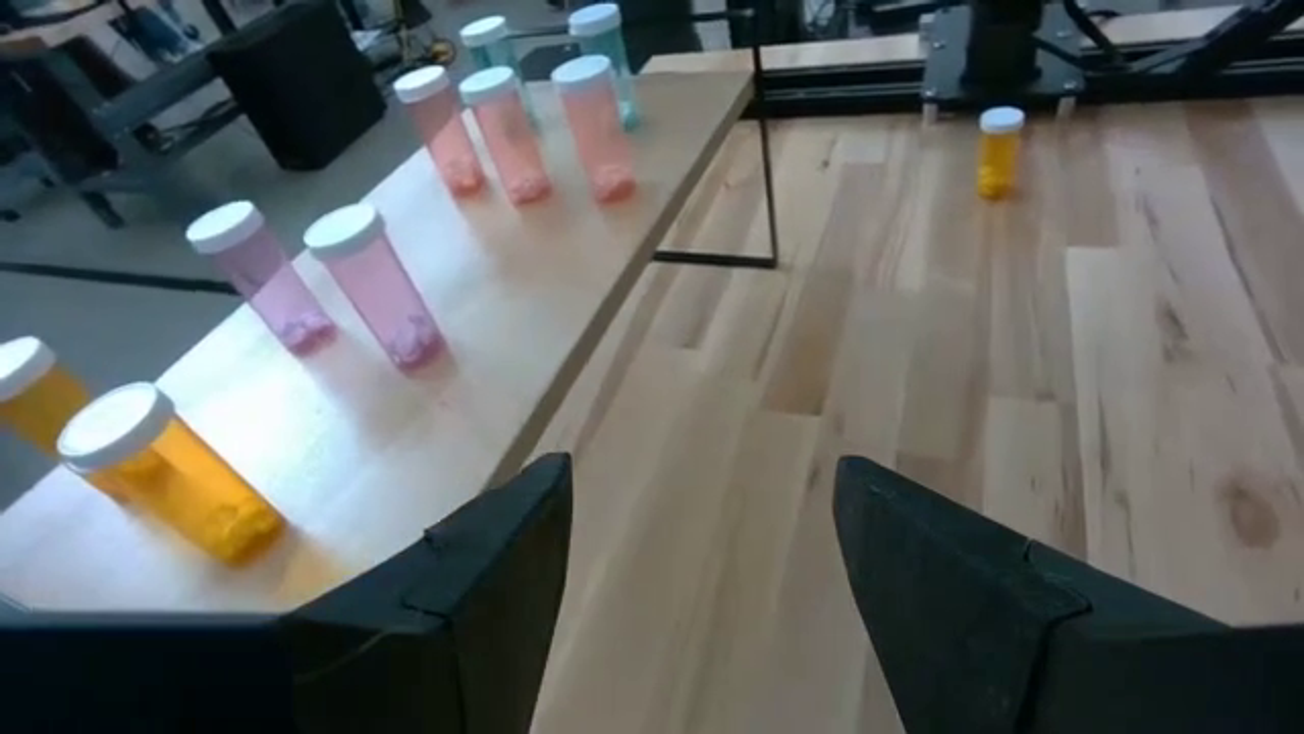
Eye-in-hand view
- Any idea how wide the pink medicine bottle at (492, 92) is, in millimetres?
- 25mm
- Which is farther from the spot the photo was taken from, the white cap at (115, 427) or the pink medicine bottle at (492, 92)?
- the pink medicine bottle
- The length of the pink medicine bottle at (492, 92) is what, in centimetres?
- 6.4cm
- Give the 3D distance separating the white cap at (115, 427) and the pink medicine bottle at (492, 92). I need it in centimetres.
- 20.3cm
